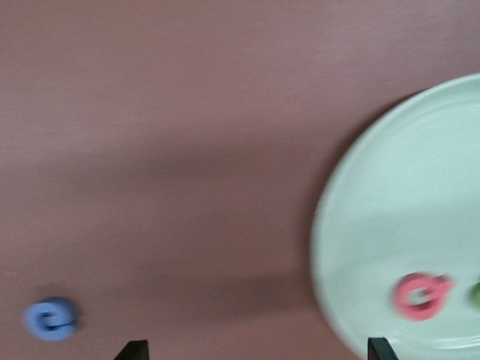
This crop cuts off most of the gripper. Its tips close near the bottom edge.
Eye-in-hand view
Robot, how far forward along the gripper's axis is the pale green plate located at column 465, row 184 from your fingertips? Close to 7.2 cm.
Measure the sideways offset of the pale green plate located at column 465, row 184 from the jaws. It comes to 12.4 cm right.
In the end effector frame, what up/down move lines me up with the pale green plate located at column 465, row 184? I'd say 6.8 cm up.
